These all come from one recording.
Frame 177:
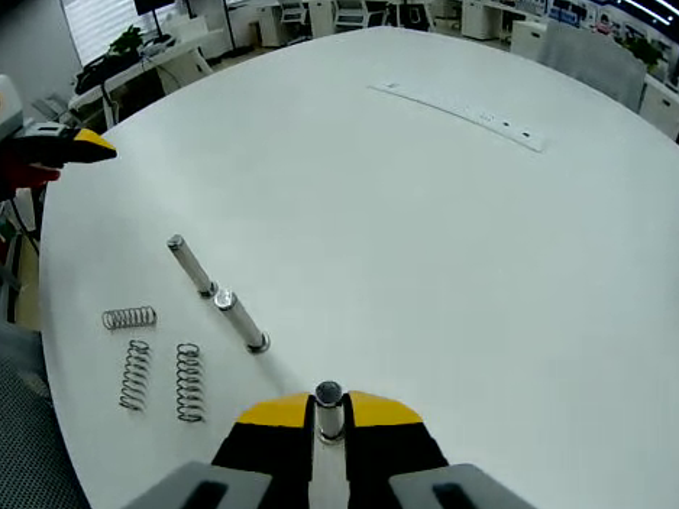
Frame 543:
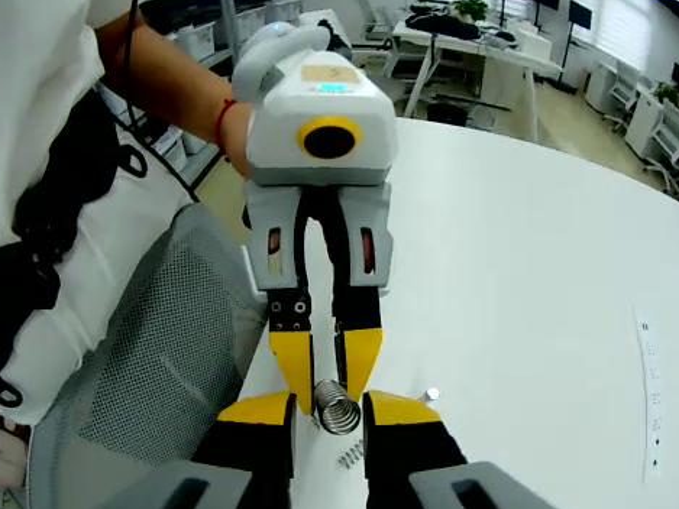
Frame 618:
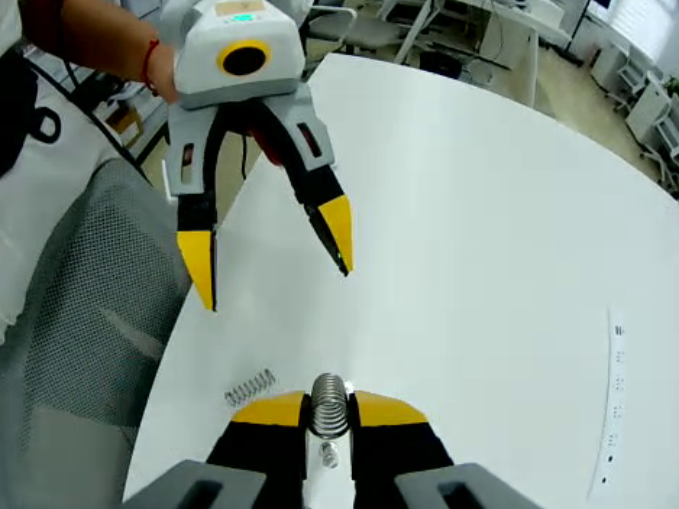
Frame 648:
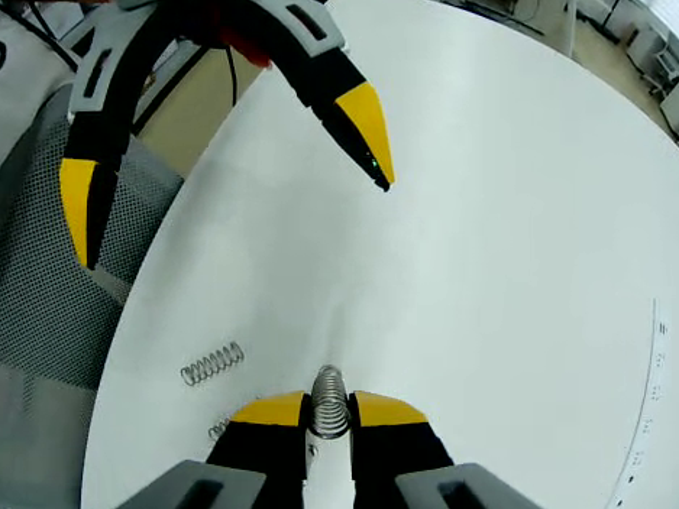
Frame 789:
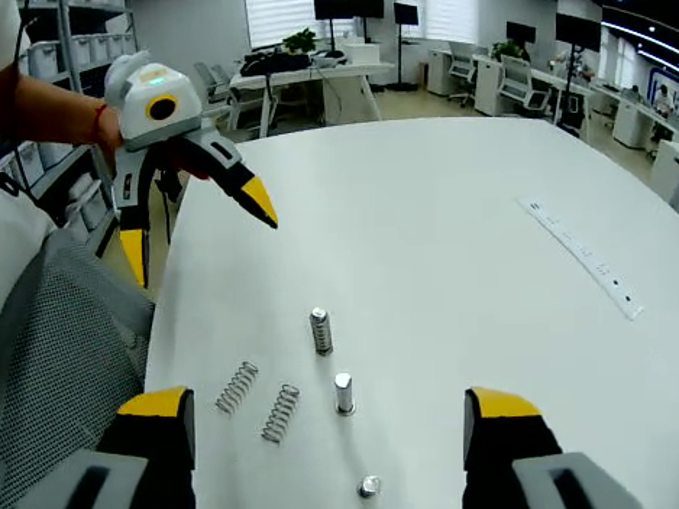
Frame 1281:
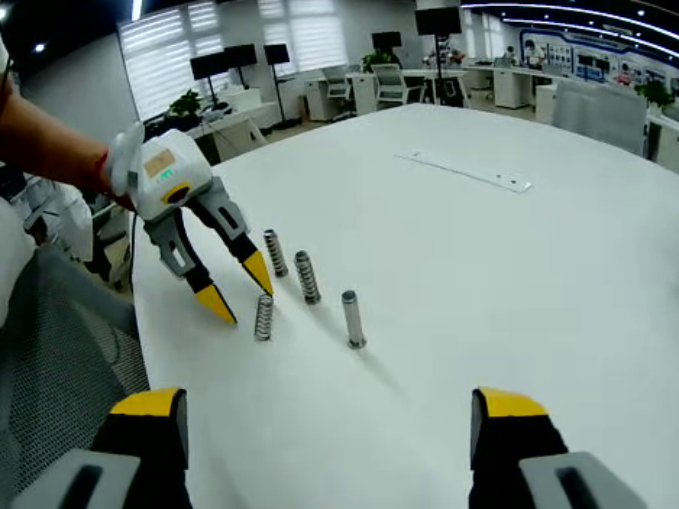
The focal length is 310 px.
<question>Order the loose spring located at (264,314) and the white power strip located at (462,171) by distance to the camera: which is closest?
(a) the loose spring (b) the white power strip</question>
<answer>a</answer>
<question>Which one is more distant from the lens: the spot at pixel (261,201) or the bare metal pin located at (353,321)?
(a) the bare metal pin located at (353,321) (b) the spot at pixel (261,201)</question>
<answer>b</answer>
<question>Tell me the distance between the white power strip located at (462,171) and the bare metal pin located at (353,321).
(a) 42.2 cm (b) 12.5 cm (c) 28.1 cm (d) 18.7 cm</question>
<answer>a</answer>
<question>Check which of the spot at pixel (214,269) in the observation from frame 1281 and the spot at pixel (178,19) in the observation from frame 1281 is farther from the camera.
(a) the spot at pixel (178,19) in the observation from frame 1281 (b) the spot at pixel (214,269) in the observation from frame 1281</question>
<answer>a</answer>
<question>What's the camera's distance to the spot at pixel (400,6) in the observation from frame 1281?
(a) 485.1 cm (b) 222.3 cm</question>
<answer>a</answer>
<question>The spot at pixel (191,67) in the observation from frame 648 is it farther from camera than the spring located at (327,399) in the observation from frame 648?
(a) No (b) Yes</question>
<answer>b</answer>
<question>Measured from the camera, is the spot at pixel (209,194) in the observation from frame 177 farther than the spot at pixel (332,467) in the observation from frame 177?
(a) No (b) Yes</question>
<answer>b</answer>
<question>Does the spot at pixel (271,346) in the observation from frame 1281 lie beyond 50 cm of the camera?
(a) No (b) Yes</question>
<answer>a</answer>
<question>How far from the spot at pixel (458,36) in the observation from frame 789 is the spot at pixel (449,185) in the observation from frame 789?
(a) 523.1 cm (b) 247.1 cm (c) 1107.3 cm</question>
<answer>a</answer>
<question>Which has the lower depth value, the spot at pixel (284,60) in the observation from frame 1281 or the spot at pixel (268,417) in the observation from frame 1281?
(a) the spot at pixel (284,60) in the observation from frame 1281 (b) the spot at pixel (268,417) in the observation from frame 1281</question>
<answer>b</answer>
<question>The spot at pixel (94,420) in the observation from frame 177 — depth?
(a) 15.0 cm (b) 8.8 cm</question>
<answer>a</answer>
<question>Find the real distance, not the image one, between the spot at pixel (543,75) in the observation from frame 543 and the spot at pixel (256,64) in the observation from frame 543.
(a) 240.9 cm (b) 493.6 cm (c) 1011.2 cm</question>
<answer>b</answer>
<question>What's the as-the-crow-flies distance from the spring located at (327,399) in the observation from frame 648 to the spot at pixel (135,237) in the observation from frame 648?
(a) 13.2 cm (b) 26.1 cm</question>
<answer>b</answer>
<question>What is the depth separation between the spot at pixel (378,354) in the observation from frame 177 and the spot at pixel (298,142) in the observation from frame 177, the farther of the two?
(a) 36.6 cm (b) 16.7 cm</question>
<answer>b</answer>
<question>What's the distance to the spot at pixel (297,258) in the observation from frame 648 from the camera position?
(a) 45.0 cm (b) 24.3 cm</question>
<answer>b</answer>
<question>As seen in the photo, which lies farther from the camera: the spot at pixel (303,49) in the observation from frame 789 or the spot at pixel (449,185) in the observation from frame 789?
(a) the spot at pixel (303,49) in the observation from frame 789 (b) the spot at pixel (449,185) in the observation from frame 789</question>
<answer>a</answer>
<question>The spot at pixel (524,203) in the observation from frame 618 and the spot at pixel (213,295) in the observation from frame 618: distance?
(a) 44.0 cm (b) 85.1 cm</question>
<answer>a</answer>
